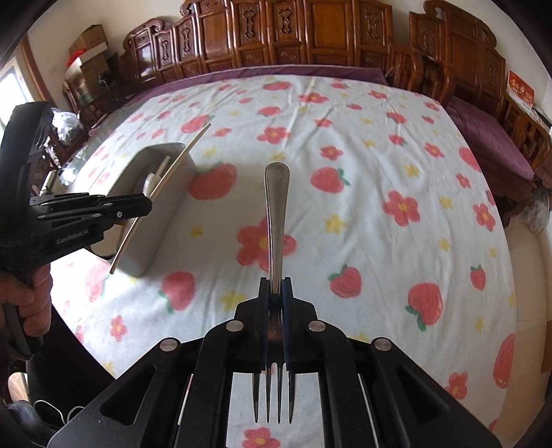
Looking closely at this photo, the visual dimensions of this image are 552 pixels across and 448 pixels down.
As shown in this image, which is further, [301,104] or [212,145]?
[301,104]

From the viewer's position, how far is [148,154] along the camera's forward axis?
0.315m

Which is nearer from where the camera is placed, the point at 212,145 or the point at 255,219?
the point at 255,219

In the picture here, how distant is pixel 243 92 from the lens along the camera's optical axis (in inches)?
19.03

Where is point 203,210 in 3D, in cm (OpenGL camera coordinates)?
(-9.7, 3.0, -27.8)

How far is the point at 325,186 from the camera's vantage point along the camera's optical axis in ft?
0.890

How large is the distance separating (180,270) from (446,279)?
12.52 inches

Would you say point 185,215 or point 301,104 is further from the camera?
point 301,104

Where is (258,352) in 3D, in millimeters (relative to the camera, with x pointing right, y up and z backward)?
(-6, -43, -68)

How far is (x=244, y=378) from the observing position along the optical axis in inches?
6.58

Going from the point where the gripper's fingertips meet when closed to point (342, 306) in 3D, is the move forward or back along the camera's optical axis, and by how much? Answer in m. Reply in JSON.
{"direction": "forward", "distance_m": 0.064}

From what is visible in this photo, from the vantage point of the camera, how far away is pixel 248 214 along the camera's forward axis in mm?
264

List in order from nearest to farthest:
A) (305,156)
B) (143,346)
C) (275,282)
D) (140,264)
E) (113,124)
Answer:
(275,282)
(143,346)
(140,264)
(305,156)
(113,124)

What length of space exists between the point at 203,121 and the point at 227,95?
144 mm

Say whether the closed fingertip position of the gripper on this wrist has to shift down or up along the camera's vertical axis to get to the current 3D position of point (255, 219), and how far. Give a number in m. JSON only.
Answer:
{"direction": "up", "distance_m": 0.052}

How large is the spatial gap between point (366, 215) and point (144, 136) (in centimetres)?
55.8

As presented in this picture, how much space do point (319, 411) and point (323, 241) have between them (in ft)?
0.595

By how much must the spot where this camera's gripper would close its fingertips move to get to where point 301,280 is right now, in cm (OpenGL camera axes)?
(2.6, -1.2, -8.3)

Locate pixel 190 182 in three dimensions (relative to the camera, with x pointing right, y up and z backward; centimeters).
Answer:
(-13.1, 7.9, -30.9)

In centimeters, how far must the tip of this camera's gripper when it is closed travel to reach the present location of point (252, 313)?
4.0

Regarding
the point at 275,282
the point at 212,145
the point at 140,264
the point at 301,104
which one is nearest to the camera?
the point at 275,282

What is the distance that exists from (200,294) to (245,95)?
1.622 ft

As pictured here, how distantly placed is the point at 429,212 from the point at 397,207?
5.1cm

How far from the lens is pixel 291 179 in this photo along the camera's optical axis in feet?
0.937

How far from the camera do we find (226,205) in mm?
276

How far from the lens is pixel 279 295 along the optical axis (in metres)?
0.112

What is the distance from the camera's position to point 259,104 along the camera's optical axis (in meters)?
0.424
